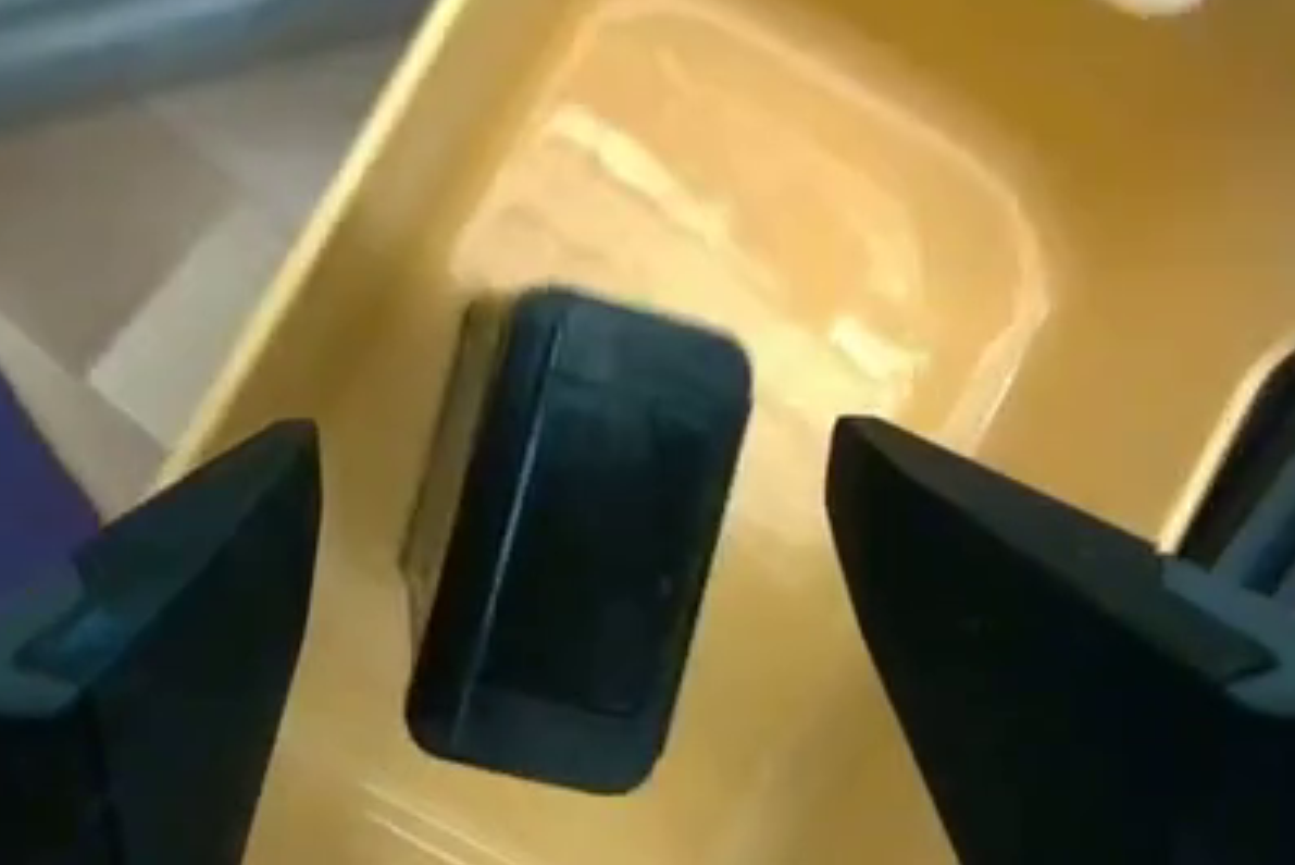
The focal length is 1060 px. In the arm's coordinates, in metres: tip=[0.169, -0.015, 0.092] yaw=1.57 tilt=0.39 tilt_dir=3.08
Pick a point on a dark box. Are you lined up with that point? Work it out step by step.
Dark box: at (575, 530)
Spot straight below the gripper: (580, 446)
Error right in the image ≈ 0.000 m
Error up in the image ≈ -0.010 m
Image right, in the arm's axes = (cos(yaw), sin(yaw)) = (cos(1.57), sin(1.57)) = (0.001, 1.000)
Image up, in the arm's axes = (-sin(yaw), cos(yaw)) = (-1.000, 0.001)
Move = error right × image right + error up × image up = 0.000 × (0.001, 1.000) + (-0.010) × (-1.000, 0.001) = (0.010, 0.000) m
Target = tip + move = (0.169, -0.015) + (0.010, 0.000) = (0.179, -0.015) m
Length of the move = √(0.010² + 0.000²) = 0.010 m
Lined up (within 0.02 m)? 0.010 < 0.02, so yes
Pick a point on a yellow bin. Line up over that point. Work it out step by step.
Yellow bin: at (885, 125)
Spot straight below the gripper: (580, 446)
Error right in the image ≈ 0.072 m
Error up in the image ≈ 0.055 m
Image right, in the arm's axes = (cos(yaw), sin(yaw)) = (cos(1.57), sin(1.57)) = (0.001, 1.000)
Image up, in the arm's axes = (-sin(yaw), cos(yaw)) = (-1.000, 0.001)
Move = error right × image right + error up × image up = 0.072 × (0.001, 1.000) + 0.055 × (-1.000, 0.001) = (-0.055, 0.072) m
Target = tip + move = (0.169, -0.015) + (-0.055, 0.072) = (0.114, 0.057) m
Length of the move = √((-0.055)² + 0.072²) = 0.091 m
Already lined up (within 0.02 m)? 0.091 ≥ 0.02, so no
